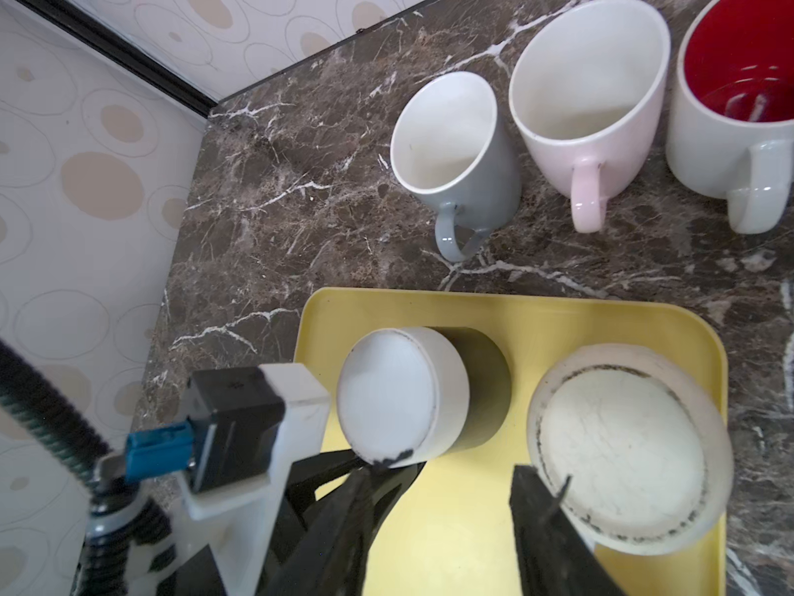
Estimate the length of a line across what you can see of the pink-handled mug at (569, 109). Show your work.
Physical size ~ 8.1 cm
Opposite edges: (509, 101), (657, 123)
Size in pixels = sqrt((657 - 509)**2 + (123 - 101)**2) = 150 px
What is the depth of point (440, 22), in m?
0.391
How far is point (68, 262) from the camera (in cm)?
54.0
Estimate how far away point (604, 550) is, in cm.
21.6
